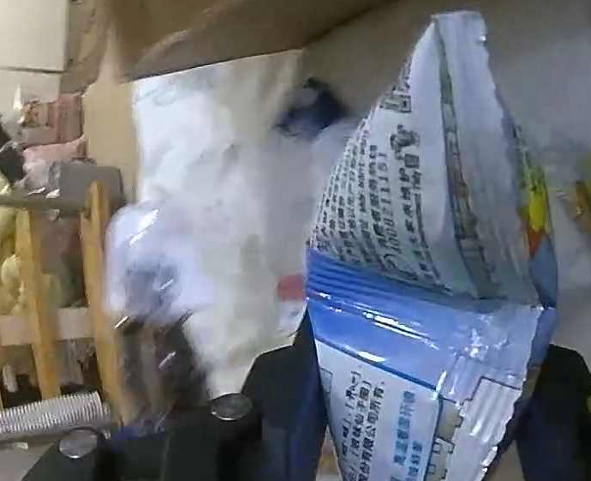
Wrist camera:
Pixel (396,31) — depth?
~19.3 cm.

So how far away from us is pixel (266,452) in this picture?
~8.2 cm.

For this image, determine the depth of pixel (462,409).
~8.2 cm.

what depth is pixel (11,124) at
~208.7 cm.

